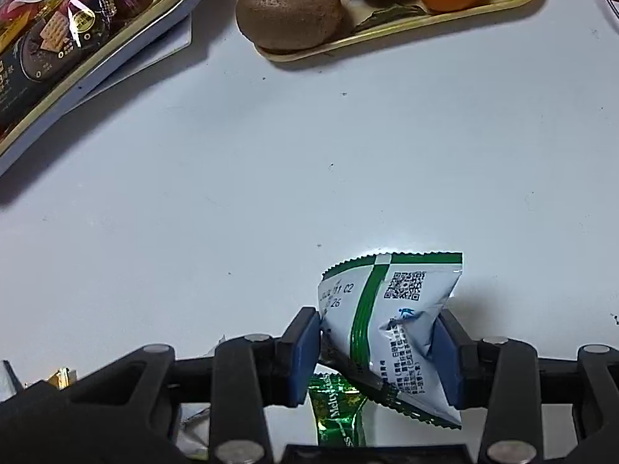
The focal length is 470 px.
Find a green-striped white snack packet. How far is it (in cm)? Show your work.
Pixel: (380, 302)
Edge pixels: (388, 405), (390, 254)
Apparent span = √((390 − 388)² + (405 − 254)²) = 151 px
True span ≈ 4.6 cm
Depth = focal length × true span / apparent span = 470 × 4.6 / 151 = 14.3 cm
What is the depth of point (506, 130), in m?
0.24
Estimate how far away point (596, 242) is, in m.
0.21
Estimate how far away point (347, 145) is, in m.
0.26
